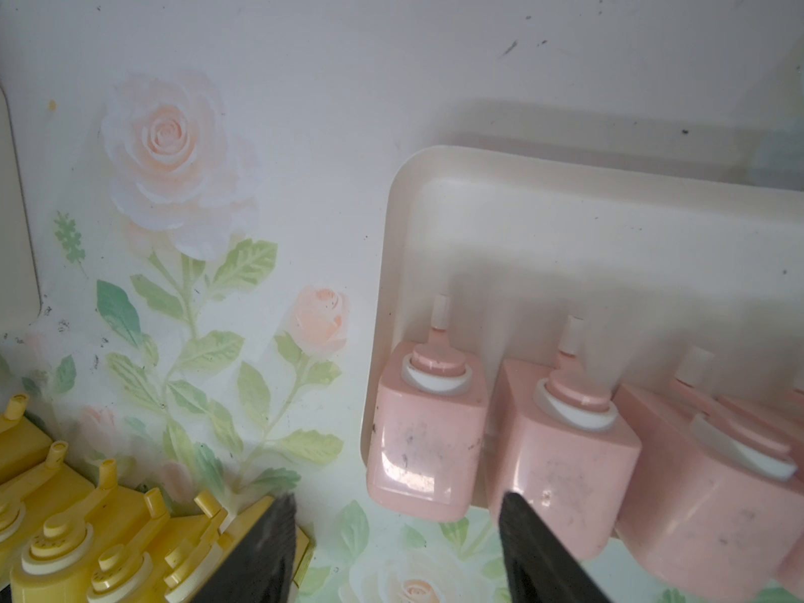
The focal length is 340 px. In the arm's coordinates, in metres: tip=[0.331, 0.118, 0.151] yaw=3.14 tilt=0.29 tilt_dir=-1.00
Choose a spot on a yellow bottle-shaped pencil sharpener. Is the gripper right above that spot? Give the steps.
Yellow bottle-shaped pencil sharpener: at (103, 520)
Going straight down, the gripper lands at: (421, 402)
Offset right in the picture ≈ -0.247 m
Offset up in the picture ≈ -0.131 m
Picture right, in the arm's axes = (cos(yaw), sin(yaw)) = (cos(3.14), sin(3.14)) = (-1.000, 0.002)
Picture up, in the arm's axes = (-sin(yaw), cos(yaw)) = (-0.002, -1.000)
Move = offset right · picture right + offset up · picture up = -0.247 · (-1.000, 0.002) + (-0.131) · (-0.002, -1.000) = (0.247, 0.131) m
Goal = tip + move = (0.331, 0.118) + (0.247, 0.131) = (0.578, 0.249) m
Distance to move = √(0.247² + 0.131²) = 0.280 m
Lined up (within 0.02 m)? 0.280 ≥ 0.02, so no
